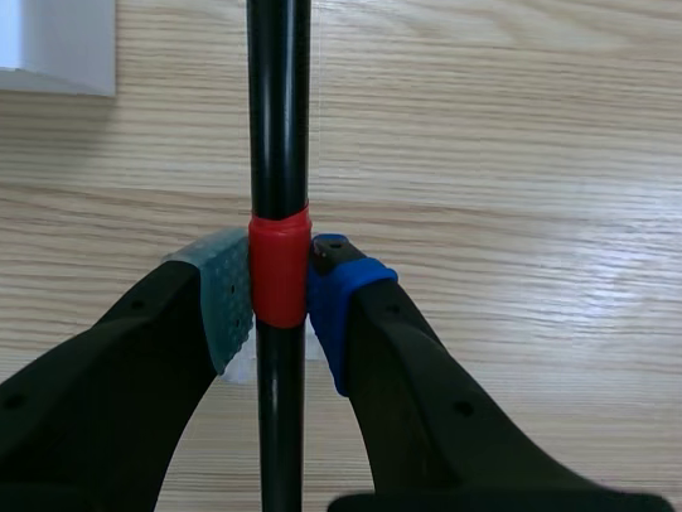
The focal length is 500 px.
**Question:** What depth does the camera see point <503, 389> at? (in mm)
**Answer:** 271

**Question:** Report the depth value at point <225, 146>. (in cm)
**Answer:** 22.8

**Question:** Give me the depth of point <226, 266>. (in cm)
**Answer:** 10.8

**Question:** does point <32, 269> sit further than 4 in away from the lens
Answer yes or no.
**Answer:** yes

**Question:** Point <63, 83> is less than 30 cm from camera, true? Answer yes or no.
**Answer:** yes

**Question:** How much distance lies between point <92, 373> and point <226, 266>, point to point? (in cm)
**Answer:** 4.3

